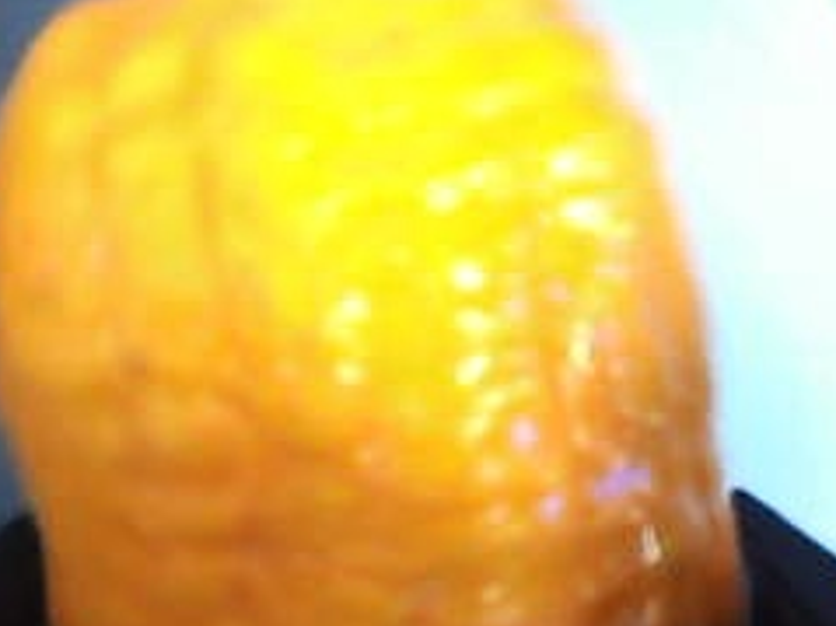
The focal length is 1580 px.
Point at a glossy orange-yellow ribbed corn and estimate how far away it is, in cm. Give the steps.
Pixel: (337, 285)
Edges: (35, 511), (703, 409)
Size in pixels = √((703 − 35)² + (511 − 409)²) = 676 px
Real size ≈ 4.7 cm
Distance from the camera = focal length × real size / size in pixels = 1580 × 4.7 / 676 = 11.0 cm
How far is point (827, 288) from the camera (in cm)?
17.3
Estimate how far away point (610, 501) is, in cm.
10.4
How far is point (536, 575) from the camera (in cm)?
10.1
